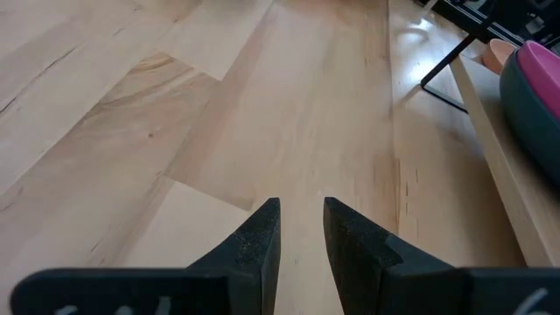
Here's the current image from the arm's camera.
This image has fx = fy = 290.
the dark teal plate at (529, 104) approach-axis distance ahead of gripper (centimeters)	8.4
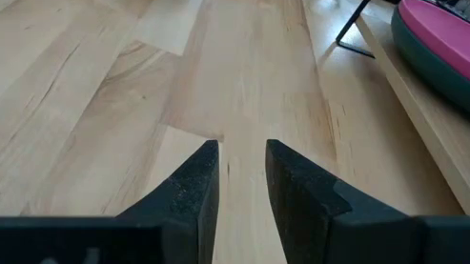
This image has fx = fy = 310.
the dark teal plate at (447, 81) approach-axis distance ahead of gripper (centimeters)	13.7
